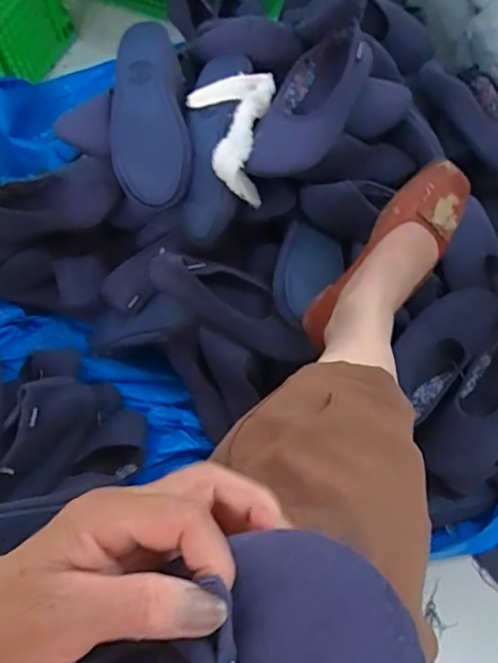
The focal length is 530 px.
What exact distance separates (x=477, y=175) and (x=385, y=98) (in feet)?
0.685

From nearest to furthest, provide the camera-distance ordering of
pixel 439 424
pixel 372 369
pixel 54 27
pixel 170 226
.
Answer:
pixel 372 369 < pixel 439 424 < pixel 170 226 < pixel 54 27

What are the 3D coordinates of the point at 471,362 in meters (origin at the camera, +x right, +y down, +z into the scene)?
(0.313, 0.050, 0.744)

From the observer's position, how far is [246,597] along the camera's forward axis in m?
0.201

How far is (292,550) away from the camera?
20.5 cm

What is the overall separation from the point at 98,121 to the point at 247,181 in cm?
22.3

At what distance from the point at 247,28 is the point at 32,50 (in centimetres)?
62.7

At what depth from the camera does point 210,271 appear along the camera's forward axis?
0.734 meters

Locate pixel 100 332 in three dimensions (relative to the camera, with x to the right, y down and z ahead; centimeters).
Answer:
(-24.2, 1.0, 87.1)

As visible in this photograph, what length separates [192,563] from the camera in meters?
0.201

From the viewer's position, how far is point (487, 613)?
759 mm

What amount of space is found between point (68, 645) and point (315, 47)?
754mm

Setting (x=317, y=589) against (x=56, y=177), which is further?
(x=56, y=177)

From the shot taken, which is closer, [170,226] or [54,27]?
[170,226]

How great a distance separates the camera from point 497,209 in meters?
0.856

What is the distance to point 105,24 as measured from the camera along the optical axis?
125.3cm

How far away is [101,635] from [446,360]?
2.136 ft

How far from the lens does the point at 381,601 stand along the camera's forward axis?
18.3cm

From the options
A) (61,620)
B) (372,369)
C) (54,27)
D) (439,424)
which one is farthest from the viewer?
(54,27)

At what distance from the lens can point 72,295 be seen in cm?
86.2

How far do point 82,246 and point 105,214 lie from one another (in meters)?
0.061

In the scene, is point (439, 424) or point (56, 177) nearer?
point (439, 424)

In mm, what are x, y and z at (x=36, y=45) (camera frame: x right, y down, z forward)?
(-442, -580, 1172)
